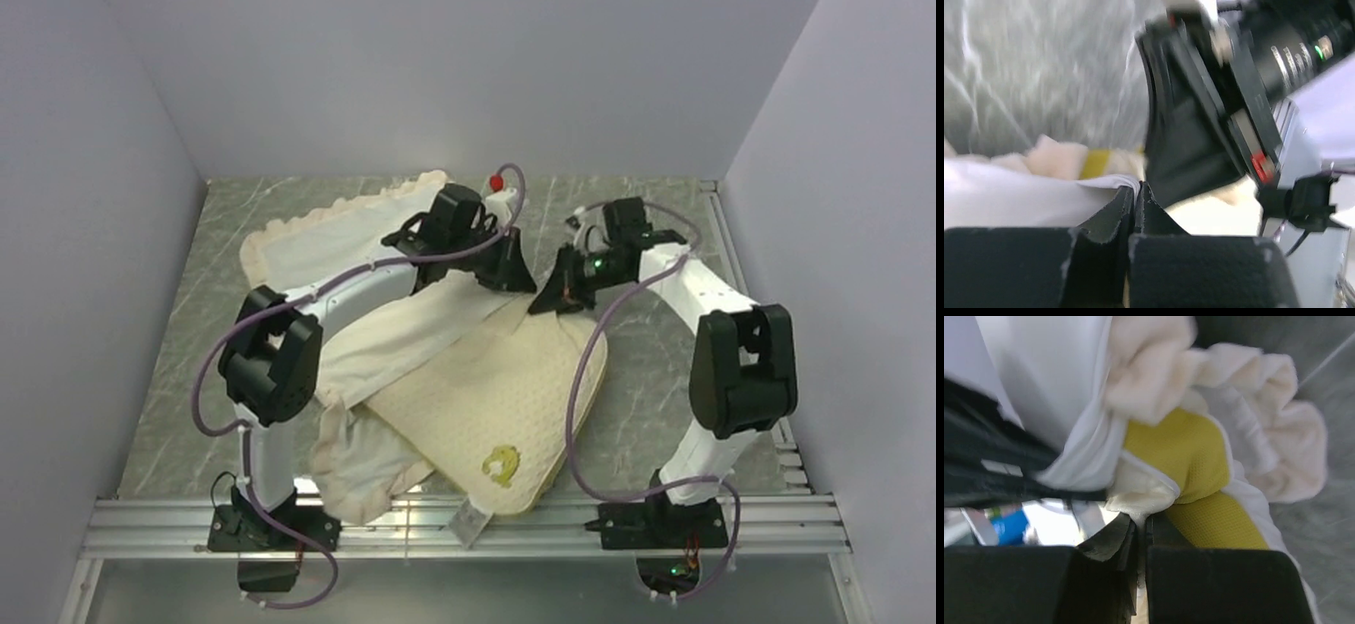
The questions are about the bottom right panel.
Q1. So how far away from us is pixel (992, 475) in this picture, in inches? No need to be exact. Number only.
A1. 4

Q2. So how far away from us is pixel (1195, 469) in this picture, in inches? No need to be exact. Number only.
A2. 4

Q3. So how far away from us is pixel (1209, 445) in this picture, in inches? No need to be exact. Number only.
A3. 4

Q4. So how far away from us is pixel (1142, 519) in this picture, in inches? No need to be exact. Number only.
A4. 4

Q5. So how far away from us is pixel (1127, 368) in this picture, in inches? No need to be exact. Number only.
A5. 4

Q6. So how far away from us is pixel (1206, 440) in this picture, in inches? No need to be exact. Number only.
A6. 4

